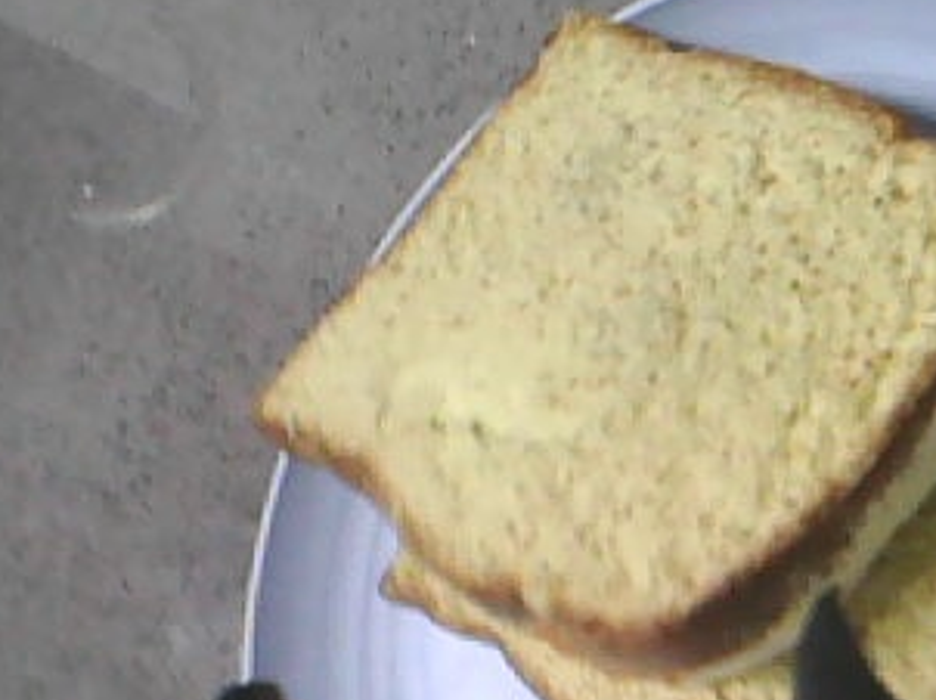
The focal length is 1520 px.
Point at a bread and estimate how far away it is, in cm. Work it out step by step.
Location: (680, 342)
Endpoints: (473, 592), (869, 103)
Size in the image = √((869 - 473)² + (592 - 103)²) = 629 px
Real size ≈ 10.4 cm
Depth = focal length · real size / size in the image = 1520 · 10.4 / 629 = 25.1 cm
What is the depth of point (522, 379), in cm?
26.9
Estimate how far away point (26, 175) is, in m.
0.632
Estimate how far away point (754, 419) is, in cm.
23.2
